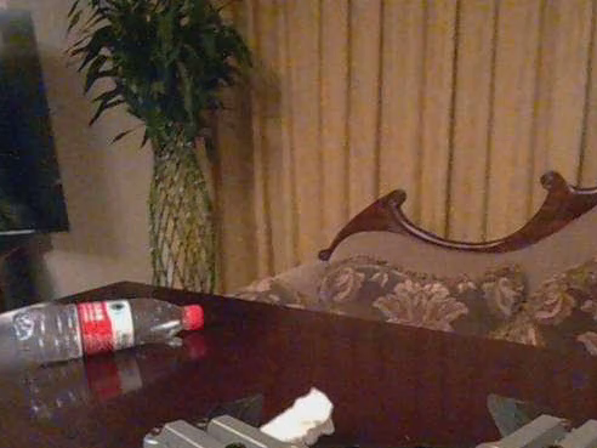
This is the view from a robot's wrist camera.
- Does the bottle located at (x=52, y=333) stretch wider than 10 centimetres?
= nope
